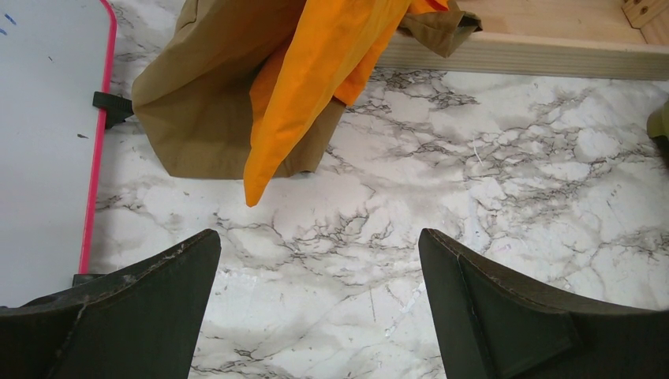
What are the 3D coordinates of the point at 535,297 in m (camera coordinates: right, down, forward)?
(0.044, 0.023, 0.075)

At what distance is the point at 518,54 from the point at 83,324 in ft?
1.617

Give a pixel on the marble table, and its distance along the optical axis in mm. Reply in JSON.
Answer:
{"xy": [489, 190], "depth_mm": 386}

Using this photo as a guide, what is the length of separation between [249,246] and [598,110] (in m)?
0.498

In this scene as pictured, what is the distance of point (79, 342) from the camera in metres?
0.066

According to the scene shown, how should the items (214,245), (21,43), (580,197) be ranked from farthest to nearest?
(580,197)
(21,43)
(214,245)

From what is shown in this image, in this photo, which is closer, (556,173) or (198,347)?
(198,347)

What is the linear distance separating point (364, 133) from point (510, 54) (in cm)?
21.9

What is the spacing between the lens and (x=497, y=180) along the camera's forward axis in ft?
1.289

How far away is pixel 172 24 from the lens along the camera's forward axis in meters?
0.374

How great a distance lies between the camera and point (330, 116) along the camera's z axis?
0.351m

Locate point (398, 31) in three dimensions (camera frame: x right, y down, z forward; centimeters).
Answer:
(6.6, -17.5, 36.8)

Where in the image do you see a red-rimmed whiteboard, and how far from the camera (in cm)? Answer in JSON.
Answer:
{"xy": [40, 118], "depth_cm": 24.9}

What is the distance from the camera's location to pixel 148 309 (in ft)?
0.296

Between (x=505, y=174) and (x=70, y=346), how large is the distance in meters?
0.418

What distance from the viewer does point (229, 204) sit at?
319 mm

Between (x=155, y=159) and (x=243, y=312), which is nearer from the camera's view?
(x=243, y=312)

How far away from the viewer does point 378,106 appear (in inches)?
15.48

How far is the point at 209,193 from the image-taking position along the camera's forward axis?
1.047ft
